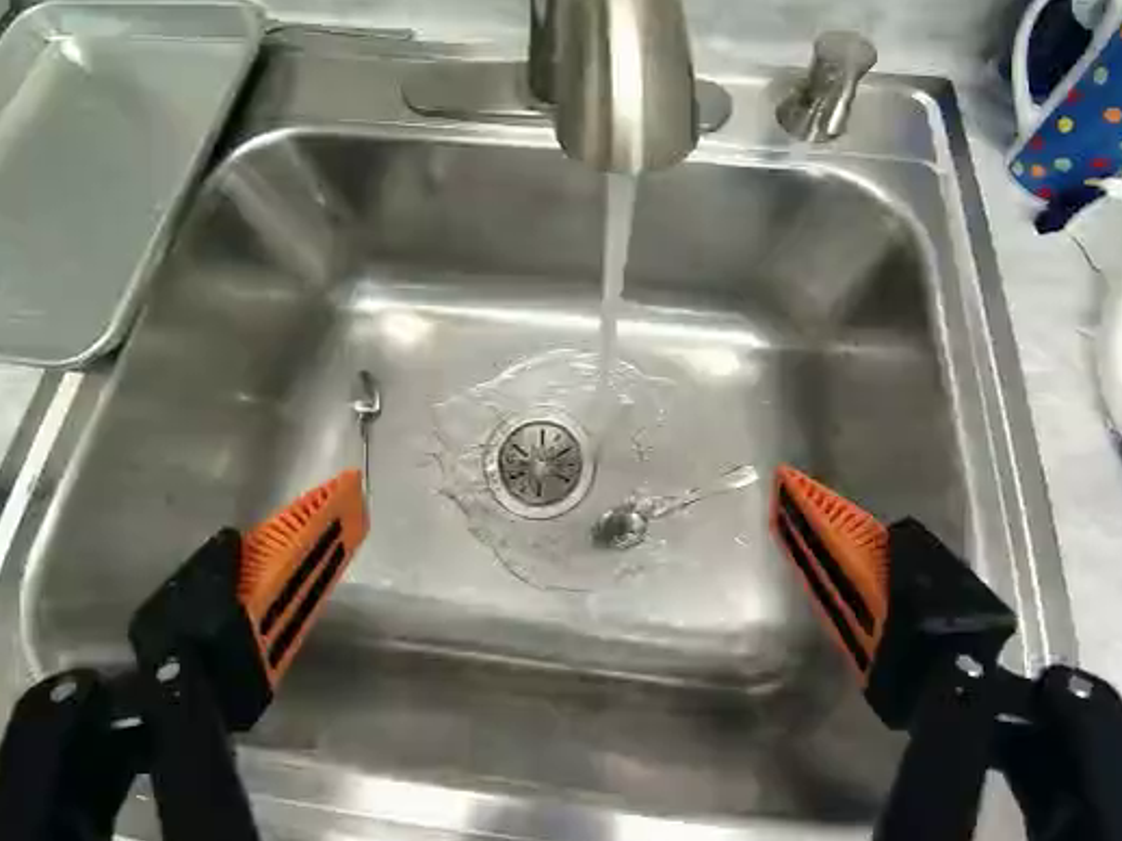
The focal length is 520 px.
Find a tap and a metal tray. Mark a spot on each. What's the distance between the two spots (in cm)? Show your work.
Tap: pixel (815, 111), depth ≈ 38.0 cm
Metal tray: pixel (16, 241), depth ≈ 36.7 cm
Offset in the image plane ≈ 59.3 cm
Depth offset = 38.0 - 36.7 = 1.3 cm
Straight-line distance = √(offset in the image plane² + depth offset²) = √(59.3² + 1.3²) = 59.3 cm
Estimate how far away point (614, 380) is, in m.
0.54
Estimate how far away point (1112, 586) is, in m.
0.28
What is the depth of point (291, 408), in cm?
50.0
